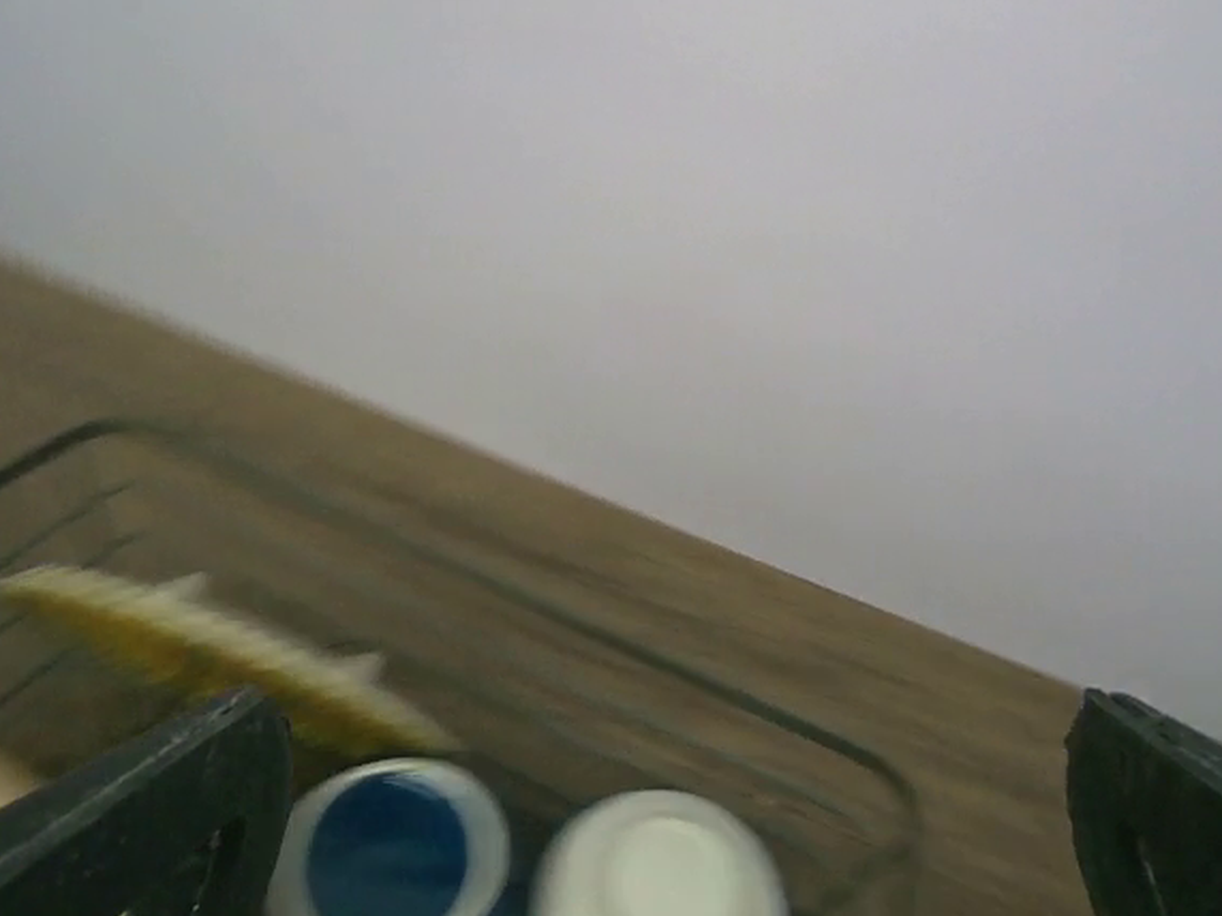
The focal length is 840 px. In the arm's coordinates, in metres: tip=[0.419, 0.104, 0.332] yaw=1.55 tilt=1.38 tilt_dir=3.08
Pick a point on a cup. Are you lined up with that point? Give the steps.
Cup: at (662, 880)
Spot straight below the gripper: below the image
Error right in the image ~ 0.044 m
Error up in the image ~ 0.095 m
Image right, in the arm's axes = (cos(yaw), sin(yaw)) = (cos(1.55), sin(1.55)) = (0.021, 1.000)
Image up, in the arm's axes = (-sin(yaw), cos(yaw)) = (-1.000, 0.021)
Move = error right * image right + error up * image up = 0.044 * (0.021, 1.000) + 0.095 * (-1.000, 0.021) = (-0.094, 0.046) m
New position = tip + move = (0.419, 0.104) + (-0.094, 0.046) = (0.325, 0.150) m
Distance to move = sqrt((-0.094)**2 + 0.046**2) = 0.105 m
Lined up (within 0.02 m)? 0.105 >= 0.02, so no
